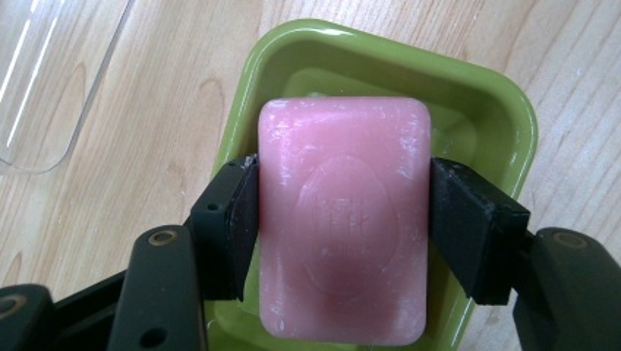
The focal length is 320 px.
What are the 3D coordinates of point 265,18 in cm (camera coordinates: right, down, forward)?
(-1.9, -6.6, 13.3)

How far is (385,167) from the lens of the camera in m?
0.079

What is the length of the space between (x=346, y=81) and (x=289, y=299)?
7.6 centimetres

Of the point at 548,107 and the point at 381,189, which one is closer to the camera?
the point at 381,189

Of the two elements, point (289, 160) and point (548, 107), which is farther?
point (548, 107)

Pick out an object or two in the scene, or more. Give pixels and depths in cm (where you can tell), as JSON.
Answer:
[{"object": "green soap dish", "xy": [476, 110], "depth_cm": 10.4}, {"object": "clear lid", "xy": [44, 81]}]

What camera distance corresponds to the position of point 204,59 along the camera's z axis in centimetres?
13.8

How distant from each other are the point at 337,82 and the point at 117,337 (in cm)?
9.8

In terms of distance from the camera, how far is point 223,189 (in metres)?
0.076

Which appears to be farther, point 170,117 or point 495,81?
point 170,117

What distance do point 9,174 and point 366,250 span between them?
0.176 meters

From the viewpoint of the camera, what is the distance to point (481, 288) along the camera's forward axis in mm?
71

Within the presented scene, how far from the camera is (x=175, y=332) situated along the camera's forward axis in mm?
46

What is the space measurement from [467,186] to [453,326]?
5.1 cm

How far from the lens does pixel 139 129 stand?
0.470ft

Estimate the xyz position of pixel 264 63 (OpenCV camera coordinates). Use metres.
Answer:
(-0.014, -0.035, 0.099)

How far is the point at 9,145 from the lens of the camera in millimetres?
151

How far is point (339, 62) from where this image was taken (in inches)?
4.16
